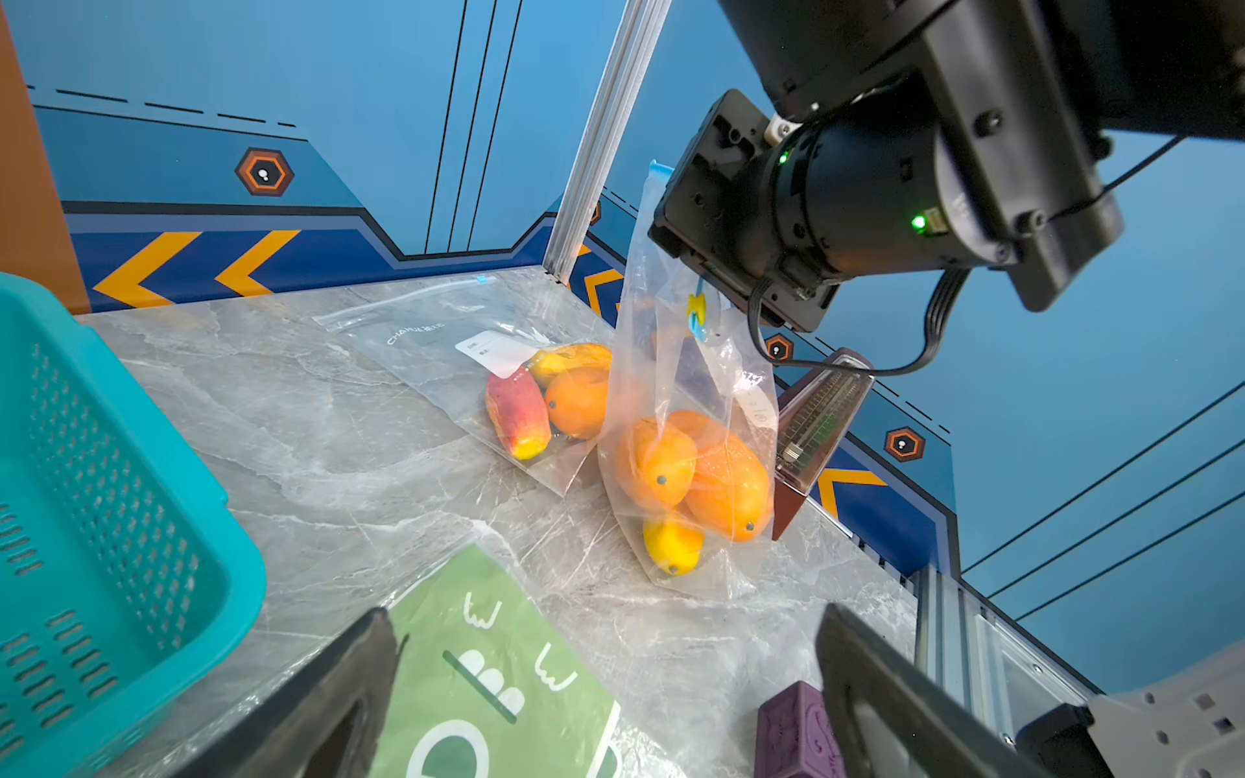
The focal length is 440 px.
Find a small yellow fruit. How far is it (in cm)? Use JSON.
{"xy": [672, 541], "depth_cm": 37.7}
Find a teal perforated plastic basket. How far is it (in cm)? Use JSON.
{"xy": [131, 565], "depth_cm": 22.3}
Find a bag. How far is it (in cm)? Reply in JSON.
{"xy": [689, 433], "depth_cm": 34.7}
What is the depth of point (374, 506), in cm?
34.2
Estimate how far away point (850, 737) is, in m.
0.086
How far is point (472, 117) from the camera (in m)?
0.548
